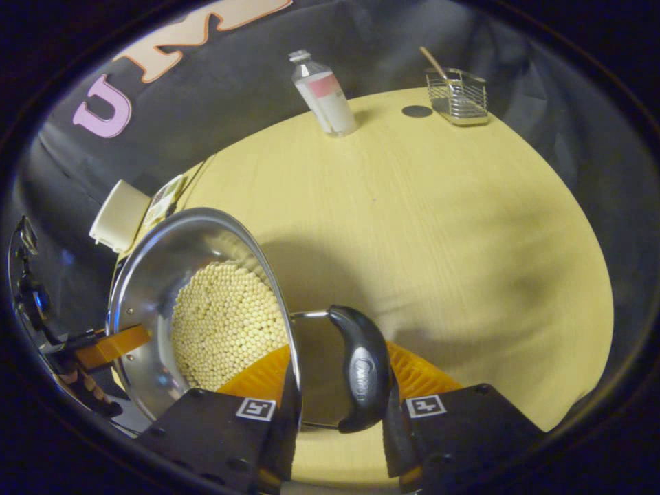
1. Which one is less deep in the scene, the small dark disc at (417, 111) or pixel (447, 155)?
pixel (447, 155)
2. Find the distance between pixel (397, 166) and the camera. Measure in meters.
0.270
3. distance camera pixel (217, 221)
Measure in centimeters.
16.7
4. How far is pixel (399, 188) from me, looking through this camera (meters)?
0.251
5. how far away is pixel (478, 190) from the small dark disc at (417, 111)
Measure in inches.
9.4
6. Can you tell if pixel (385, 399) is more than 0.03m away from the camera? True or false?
True
